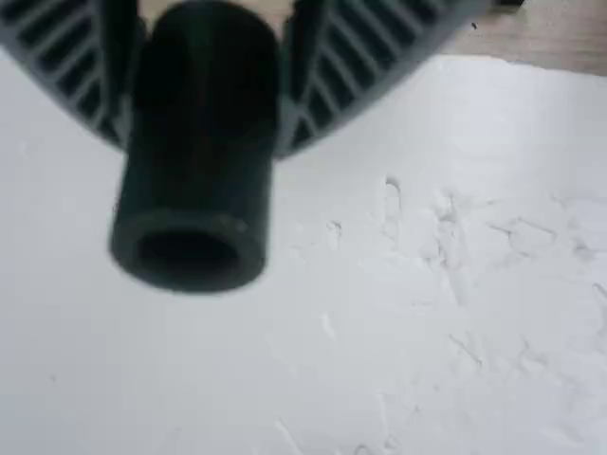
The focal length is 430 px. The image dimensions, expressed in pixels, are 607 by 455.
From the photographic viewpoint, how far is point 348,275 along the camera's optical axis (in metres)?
0.261

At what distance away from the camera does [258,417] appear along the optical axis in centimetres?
26.9

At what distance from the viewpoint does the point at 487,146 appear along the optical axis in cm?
25.3

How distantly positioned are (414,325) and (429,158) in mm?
103

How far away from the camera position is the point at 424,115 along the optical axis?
25.1 centimetres

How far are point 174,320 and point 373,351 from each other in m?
0.124

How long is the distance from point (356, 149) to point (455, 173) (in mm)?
61

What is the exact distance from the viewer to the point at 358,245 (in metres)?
0.259

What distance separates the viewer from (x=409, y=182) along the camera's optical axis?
0.255m

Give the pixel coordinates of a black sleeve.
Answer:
(195, 171)

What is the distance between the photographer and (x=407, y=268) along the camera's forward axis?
0.261 m

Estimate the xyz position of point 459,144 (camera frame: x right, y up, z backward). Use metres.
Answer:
(0.086, 0.049, -0.253)

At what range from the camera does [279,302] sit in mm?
261

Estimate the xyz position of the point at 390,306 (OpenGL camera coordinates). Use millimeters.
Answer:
(47, -49, -264)

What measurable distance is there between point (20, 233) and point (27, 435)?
12.7 cm
